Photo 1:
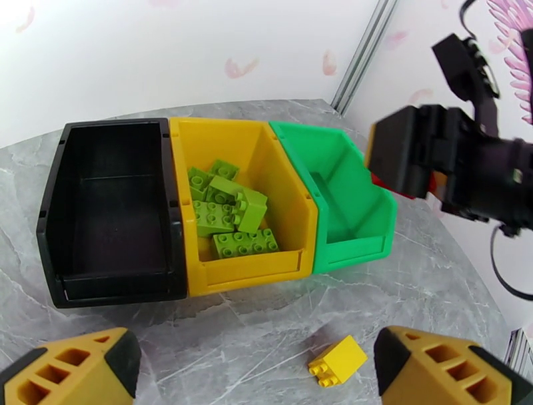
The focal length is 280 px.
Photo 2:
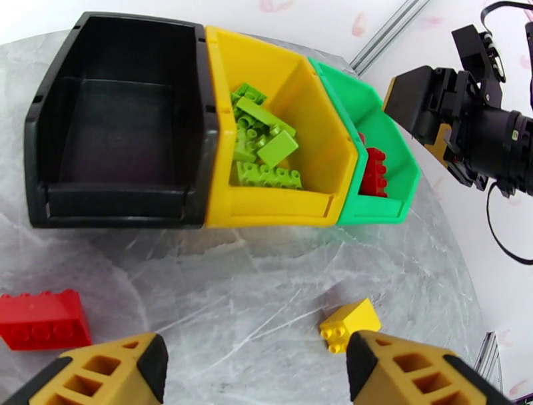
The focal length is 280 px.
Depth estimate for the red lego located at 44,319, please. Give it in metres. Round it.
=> 0.10m
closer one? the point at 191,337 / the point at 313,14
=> The point at 191,337
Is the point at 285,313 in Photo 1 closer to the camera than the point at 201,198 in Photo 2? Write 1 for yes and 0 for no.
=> 0
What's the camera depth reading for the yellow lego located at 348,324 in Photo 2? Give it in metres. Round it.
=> 0.20m
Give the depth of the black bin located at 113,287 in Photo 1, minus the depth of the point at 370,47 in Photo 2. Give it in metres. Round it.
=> -0.34m
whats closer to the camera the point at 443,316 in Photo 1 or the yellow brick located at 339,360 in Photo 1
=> The yellow brick located at 339,360 in Photo 1
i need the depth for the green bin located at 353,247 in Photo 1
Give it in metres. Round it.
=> 0.28m
